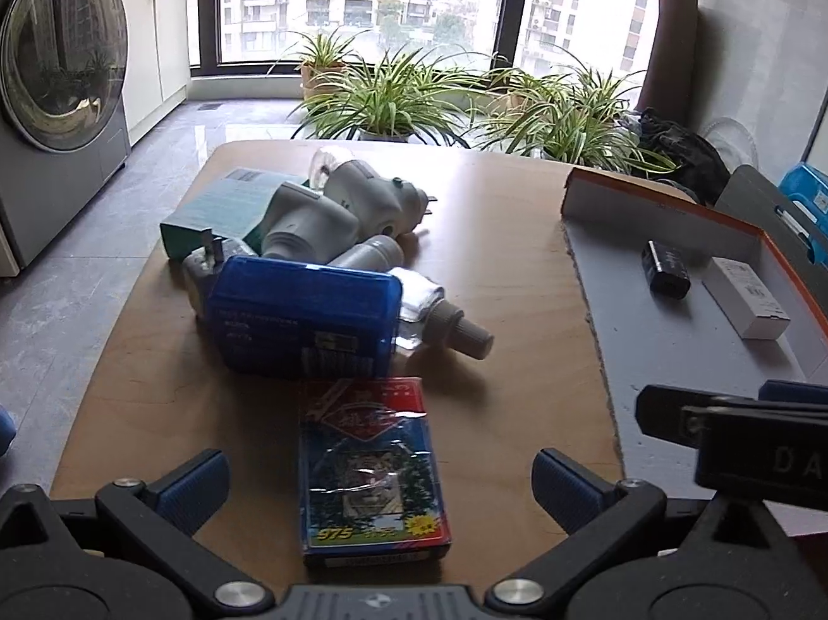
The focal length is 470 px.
<question>Please tell me the depth of the blue box at <280, 317> as seen from the camera. Tell me briefly.</question>
<answer>Close to 8.2 inches.</answer>
<question>What's the biggest dimension of the blue box at <280, 317>? Tell me briefly.</question>
<answer>3.5 inches.</answer>
<question>In this picture, how far from the camera is the washing machine at <37, 24>? Tell me briefly.</question>
<answer>The depth is 23.4 inches.</answer>
